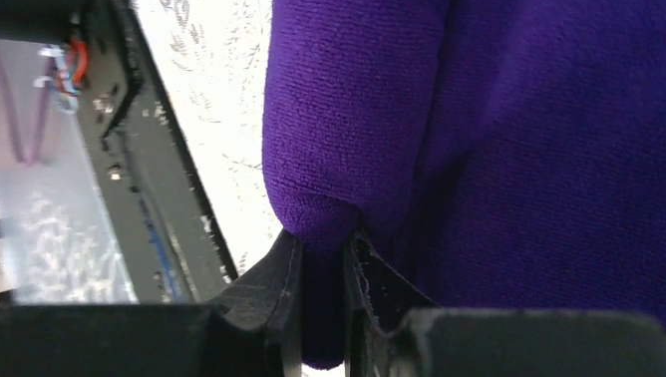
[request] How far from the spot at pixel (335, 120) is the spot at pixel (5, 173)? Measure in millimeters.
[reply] 605 millimeters.
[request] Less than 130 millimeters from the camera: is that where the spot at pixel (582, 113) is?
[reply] Yes.
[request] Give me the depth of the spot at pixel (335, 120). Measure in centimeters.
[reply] 10.8 centimeters.
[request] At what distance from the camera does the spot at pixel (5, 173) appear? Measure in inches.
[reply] 21.4 inches.
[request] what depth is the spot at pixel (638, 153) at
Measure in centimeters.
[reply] 10.0 centimeters.
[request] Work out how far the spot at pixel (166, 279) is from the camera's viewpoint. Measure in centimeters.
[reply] 28.3 centimeters.
